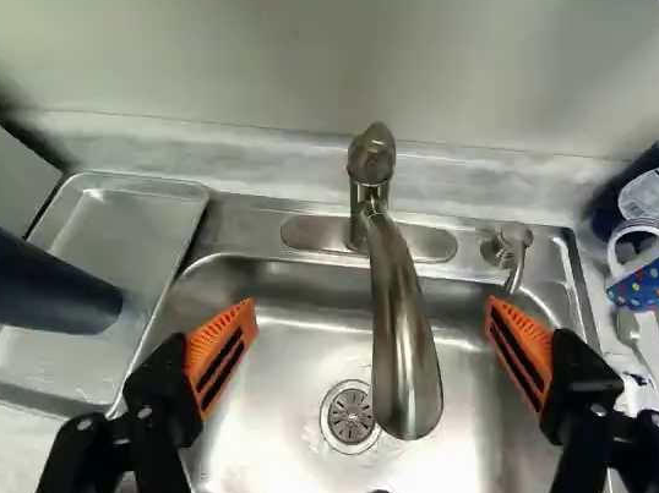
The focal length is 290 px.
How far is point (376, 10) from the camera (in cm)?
26.6
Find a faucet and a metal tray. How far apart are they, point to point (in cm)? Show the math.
Faucet: pixel (404, 366), depth ≈ 18.5 cm
Metal tray: pixel (121, 226), depth ≈ 44.2 cm
Difference in the image plane ≈ 41.0 cm
Depth difference = 44.2 - 18.5 = 25.7 cm
Total distance = √(difference in the image plane² + depth difference²) = √(41.0² + 25.7²) = 48.4 cm
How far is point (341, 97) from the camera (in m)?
0.35
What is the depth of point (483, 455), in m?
0.48
